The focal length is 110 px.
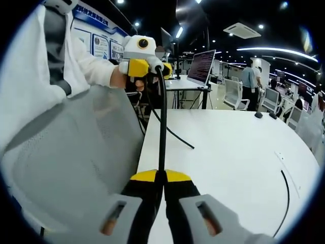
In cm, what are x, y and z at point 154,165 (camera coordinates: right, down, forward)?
(-2.5, 12.6, 29.3)

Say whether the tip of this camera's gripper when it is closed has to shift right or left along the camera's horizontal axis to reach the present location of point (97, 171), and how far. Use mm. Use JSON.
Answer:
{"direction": "left", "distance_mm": 146}

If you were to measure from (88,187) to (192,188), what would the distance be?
199 mm

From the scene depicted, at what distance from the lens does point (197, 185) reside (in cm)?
22.8

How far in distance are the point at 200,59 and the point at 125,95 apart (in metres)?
0.614

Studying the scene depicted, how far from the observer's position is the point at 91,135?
8.20 inches

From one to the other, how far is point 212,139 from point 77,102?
18.25 inches

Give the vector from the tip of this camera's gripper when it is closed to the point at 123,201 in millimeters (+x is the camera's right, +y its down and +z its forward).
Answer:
(-29, -12, -74)

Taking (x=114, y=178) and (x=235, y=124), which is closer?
(x=114, y=178)

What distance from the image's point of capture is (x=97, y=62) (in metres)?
0.252

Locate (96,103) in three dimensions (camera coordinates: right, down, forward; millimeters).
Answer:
(-181, -51, 250)

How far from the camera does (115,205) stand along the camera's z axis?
0.149 ft

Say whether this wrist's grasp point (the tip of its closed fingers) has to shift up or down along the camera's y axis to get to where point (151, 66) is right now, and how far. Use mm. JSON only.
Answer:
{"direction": "up", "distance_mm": 134}

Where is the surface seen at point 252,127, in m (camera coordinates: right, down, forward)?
(0.514, 0.027, 0.451)

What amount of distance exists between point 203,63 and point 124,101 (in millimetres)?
558

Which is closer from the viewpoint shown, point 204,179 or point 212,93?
point 204,179

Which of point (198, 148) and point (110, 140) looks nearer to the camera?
point (110, 140)

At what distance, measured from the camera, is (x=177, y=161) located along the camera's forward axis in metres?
0.309

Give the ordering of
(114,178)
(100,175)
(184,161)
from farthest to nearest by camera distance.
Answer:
(184,161) → (114,178) → (100,175)

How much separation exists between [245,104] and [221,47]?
427.0 centimetres

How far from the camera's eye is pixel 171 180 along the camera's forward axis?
0.285 feet

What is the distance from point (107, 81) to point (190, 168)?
0.344 metres

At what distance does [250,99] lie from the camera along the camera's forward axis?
6.459 feet

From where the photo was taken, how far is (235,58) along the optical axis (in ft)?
13.916

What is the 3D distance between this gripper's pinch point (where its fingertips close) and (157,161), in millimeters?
193

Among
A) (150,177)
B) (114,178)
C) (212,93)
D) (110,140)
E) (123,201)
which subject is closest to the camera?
(123,201)

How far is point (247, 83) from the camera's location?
1.876 m
